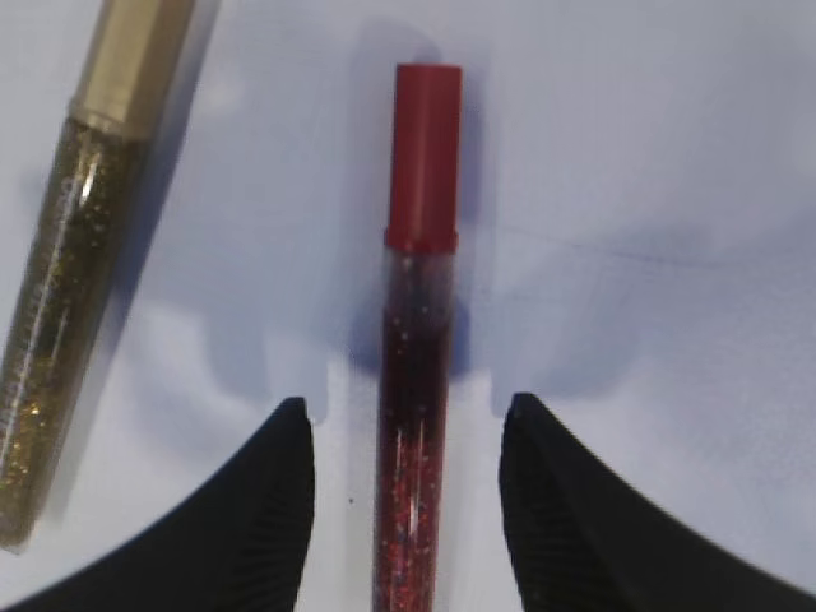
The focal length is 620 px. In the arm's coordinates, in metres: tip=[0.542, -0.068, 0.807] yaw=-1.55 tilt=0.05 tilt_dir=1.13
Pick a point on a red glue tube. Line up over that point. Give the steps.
Red glue tube: at (415, 421)
Spot straight below the gripper: (404, 409)
Gap right in the picture ~ 0.002 m
Gap up in the picture ~ -0.003 m
Picture right, in the arm's axes = (cos(yaw), sin(yaw)) = (cos(-1.55), sin(-1.55)) = (0.021, -1.000)
Picture up, in the arm's axes = (-sin(yaw), cos(yaw)) = (1.000, 0.021)
Move = gap right * picture right + gap up * picture up = 0.002 * (0.021, -1.000) + (-0.003) * (1.000, 0.021) = (-0.003, -0.002) m
Target = tip + move = (0.542, -0.068) + (-0.003, -0.002) = (0.539, -0.070) m
Length of the move = sqrt((-0.003)**2 + (-0.002)**2) = 0.004 m
Lined up before moving (within 0.02 m)? 0.004 < 0.02, so yes
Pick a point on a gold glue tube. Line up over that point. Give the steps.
Gold glue tube: at (70, 306)
Spot straight below the gripper: (404, 409)
Gap right in the picture ~ -0.063 m
Gap up in the picture ~ 0.020 m
Picture right, in the arm's axes = (cos(yaw), sin(yaw)) = (cos(-1.55), sin(-1.55)) = (0.021, -1.000)
Picture up, in the arm's axes = (-sin(yaw), cos(yaw)) = (1.000, 0.021)
Move = gap right * picture right + gap up * picture up = -0.063 * (0.021, -1.000) + 0.020 * (1.000, 0.021) = (0.019, 0.063) m
Target = tip + move = (0.542, -0.068) + (0.019, 0.063) = (0.561, -0.005) m
Length of the move = sqrt(0.019**2 + 0.063**2) = 0.066 m
Lined up before moving (within 0.02 m)? 0.066 >= 0.02, so no
